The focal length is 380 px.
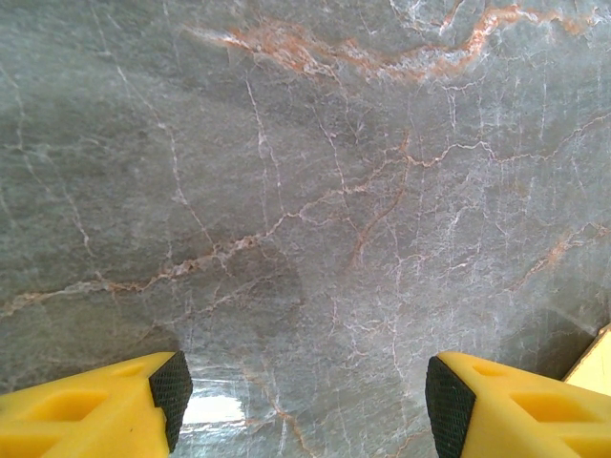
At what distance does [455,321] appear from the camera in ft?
0.49

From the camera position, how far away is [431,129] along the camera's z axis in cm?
12.4

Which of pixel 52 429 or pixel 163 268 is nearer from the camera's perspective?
pixel 52 429

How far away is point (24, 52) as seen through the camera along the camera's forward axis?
6.8cm

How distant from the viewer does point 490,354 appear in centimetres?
16.6

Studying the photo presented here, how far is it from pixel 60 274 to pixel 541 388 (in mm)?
98

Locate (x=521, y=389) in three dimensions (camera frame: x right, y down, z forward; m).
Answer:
(0.041, 0.030, 0.070)

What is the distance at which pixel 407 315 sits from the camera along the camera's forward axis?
13.4 cm

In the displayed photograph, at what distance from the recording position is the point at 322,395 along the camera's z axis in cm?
12.0

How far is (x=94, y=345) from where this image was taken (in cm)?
8.3

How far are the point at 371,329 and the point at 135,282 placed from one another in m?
0.08

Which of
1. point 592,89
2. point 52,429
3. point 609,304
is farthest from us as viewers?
point 609,304

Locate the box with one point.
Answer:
(597, 361)

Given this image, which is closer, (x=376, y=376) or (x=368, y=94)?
(x=368, y=94)

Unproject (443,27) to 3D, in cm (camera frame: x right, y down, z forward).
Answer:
(4.6, -6.5, 11.9)

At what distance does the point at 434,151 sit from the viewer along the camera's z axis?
12.7 cm

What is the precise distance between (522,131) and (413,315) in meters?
0.09

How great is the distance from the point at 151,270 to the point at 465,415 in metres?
0.07
